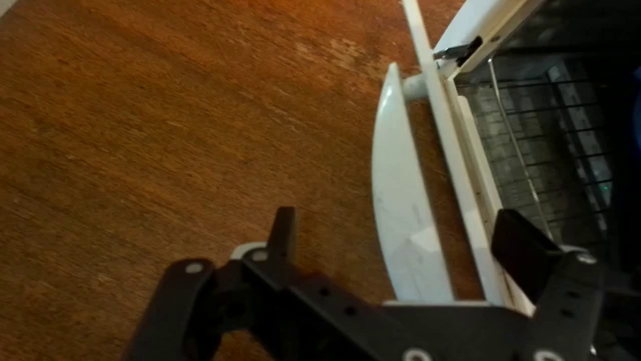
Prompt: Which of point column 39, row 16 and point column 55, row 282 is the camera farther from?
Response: point column 39, row 16

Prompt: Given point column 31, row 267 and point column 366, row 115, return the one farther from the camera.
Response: point column 366, row 115

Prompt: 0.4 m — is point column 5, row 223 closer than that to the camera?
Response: yes

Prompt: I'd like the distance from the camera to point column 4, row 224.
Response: about 0.246 m

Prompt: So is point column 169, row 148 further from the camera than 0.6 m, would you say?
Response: no

